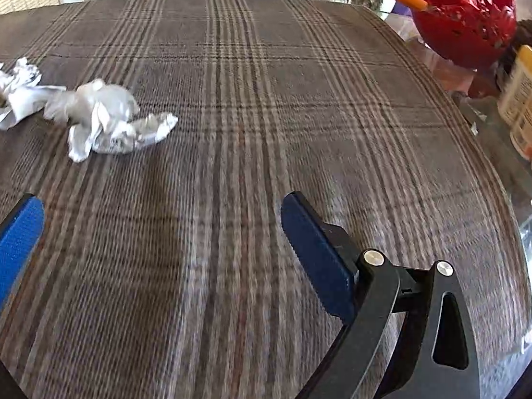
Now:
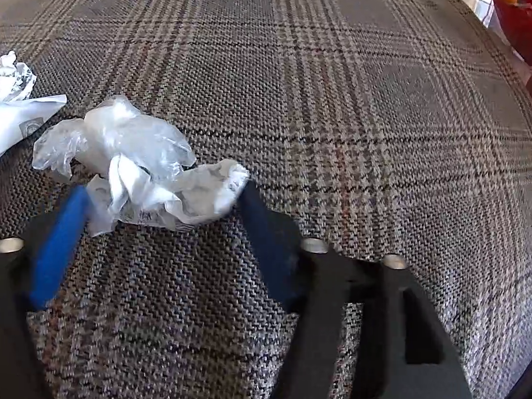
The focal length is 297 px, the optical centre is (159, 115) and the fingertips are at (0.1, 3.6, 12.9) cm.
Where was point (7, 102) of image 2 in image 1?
[26, 85]
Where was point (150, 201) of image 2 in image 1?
[117, 131]
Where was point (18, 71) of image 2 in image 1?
[29, 69]
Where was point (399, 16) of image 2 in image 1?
[309, 32]
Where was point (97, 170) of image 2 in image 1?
[82, 120]
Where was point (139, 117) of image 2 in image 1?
[110, 87]
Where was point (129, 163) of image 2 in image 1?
[103, 109]
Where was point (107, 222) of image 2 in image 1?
[86, 151]
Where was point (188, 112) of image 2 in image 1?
[140, 94]
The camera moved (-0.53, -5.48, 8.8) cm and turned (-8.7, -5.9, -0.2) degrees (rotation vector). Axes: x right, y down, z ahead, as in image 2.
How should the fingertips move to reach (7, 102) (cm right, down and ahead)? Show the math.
Same point in image 1: (26, 85)
Lens distortion: large, but it has little effect on this depth
With the camera's turn undone = (26, 85) rotated by (8.7, 5.9, 0.2) degrees = (58, 40)
Parallax in y = 40 − 102 = -62 px
Pixels from centre = 40 − 115 = -75 px
Depth = (focal length × move down − pixels from centre × move ahead) / parallax = (297 × (-5.48) − (-75) × 8.8) / (-62) = (-1627.56 − (-660)) / (-62) = -967.56 / (-62) = 15.6 cm
Right of the camera ≈ -8.8 cm
Down from the camera ≈ -0.7 cm
Offset = (right, down, depth) − fingertips = (-8.8, -0.7, 15.6) − (0.1, 3.6, 12.9) = (-8.9, -4.3, 2.7) cm
Would the fingertips close on that exact spot? no
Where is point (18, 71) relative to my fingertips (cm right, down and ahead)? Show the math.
Same point in image 1: (29, 69)
Lens distortion: large, but it has little effect on this depth
With the camera's turn undone = (29, 69) rotated by (8.7, 5.9, 0.2) degrees = (60, 24)
Parallax in y = 24 − 71 = -47 px
Pixels from centre = 24 − 115 = -91 px
Depth = (focal length × move down − pixels from centre × move ahead) / parallax = (297 × (-5.48) − (-91) × 8.8) / (-47) = (-1627.56 − (-800.8)) / (-47) = -826.76 / (-47) = 17.6 cm
Right of the camera ≈ -9.2 cm
Down from the camera ≈ -2.9 cm
Offset = (right, down, depth) − fingertips = (-9.2, -2.9, 17.6) − (0.1, 3.6, 12.9) = (-9.3, -6.5, 4.7) cm
Would the fingertips close on that exact spot? no
